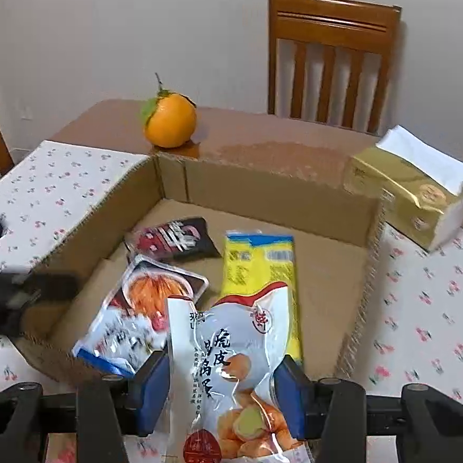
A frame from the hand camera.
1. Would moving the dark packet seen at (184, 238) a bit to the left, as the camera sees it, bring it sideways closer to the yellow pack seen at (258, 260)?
no
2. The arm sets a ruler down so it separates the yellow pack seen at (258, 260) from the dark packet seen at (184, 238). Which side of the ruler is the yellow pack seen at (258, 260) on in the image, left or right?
right
